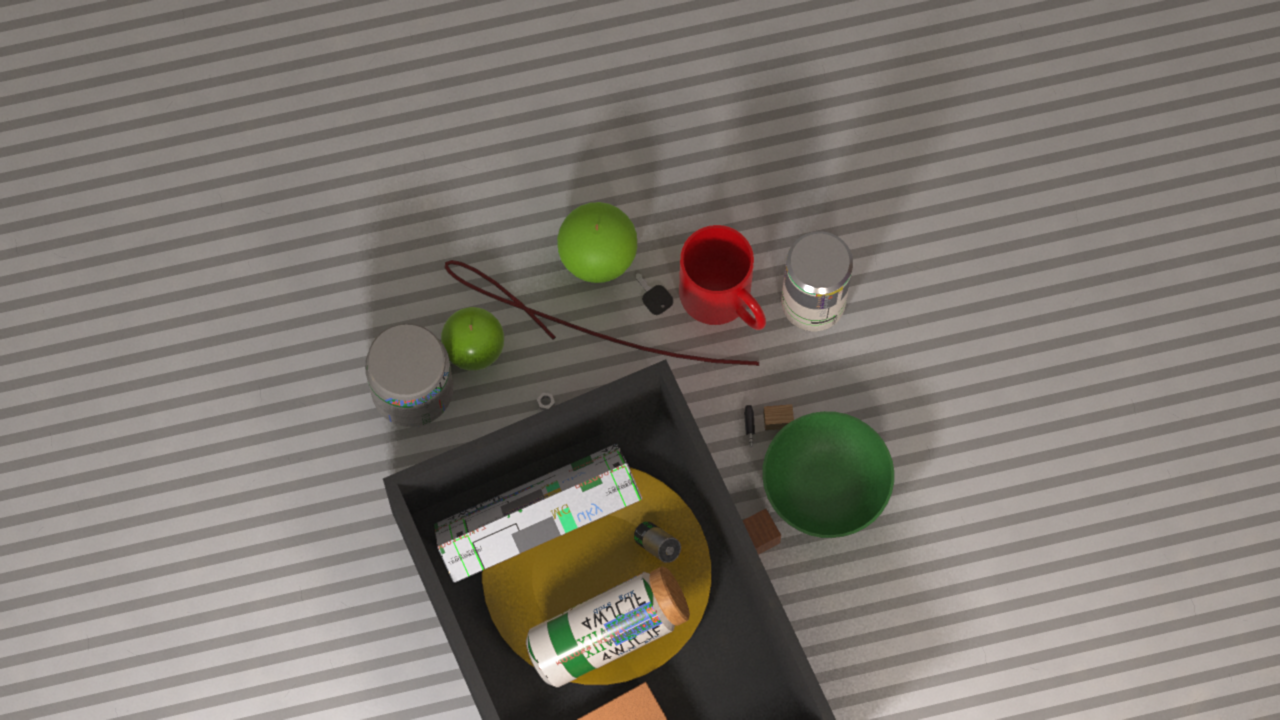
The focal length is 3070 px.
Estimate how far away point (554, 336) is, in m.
3.13
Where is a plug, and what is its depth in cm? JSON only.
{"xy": [749, 423], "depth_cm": 309.3}
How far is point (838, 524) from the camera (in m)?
3.06
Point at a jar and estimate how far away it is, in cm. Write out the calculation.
Pixel: (607, 626)
Edges: (533, 663), (681, 590)
Span in pixels = sqrt((681 - 533)^2 + (663 - 590)^2) = 165 px
Real span: about 15.9 cm
Distance from the camera = focal length * real span / span in pixels = 3070 * 15.9 / 165 = 295.8 cm
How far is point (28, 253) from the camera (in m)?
3.16
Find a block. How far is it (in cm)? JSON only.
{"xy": [777, 416], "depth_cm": 308.4}
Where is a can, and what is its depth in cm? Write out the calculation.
Pixel: (816, 281)
Edges: (784, 276), (848, 286)
Span in pixels = sqrt((848 - 784)^2 + (286 - 276)^2) = 65 px
Real span: about 6.4 cm
Distance from the camera = focal length * real span / span in pixels = 3070 * 6.4 / 65 = 302.3 cm
